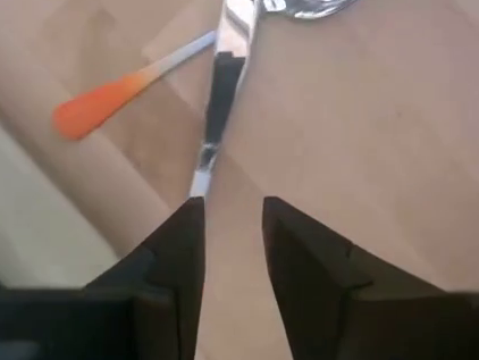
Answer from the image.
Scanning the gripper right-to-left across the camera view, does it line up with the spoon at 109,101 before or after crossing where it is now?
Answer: After.
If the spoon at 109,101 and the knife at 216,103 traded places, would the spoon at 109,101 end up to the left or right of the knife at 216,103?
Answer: Right.
